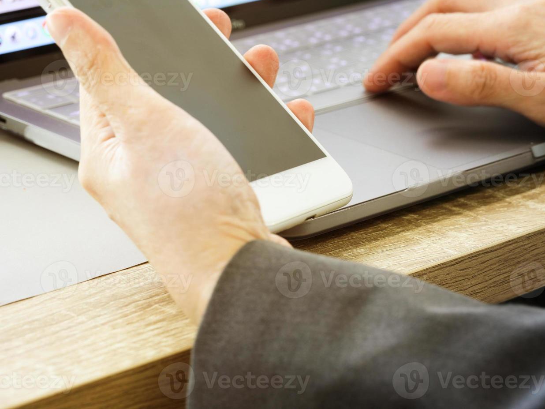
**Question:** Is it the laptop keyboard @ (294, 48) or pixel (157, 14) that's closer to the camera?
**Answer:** Pixel (157, 14).

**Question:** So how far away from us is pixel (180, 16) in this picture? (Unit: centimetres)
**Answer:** Around 36.8 centimeters.

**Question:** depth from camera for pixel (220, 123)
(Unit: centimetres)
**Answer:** Around 34.7 centimeters.

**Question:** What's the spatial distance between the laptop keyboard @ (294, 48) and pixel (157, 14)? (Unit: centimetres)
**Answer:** Around 16.6 centimeters.

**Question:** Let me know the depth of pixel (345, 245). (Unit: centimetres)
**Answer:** Around 34.2 centimeters.

